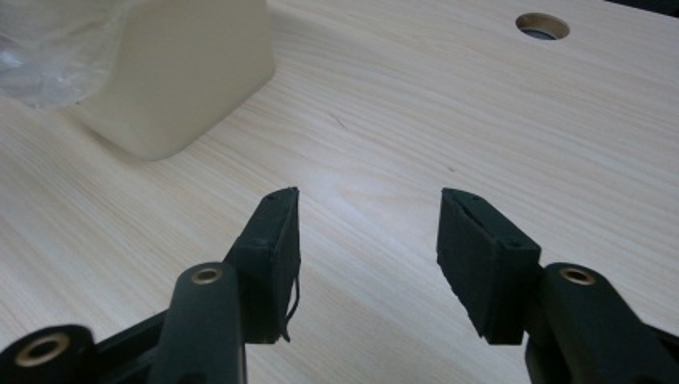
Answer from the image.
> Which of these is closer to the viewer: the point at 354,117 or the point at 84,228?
point at 84,228
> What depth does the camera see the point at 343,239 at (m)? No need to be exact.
0.21
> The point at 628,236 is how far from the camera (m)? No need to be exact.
0.21
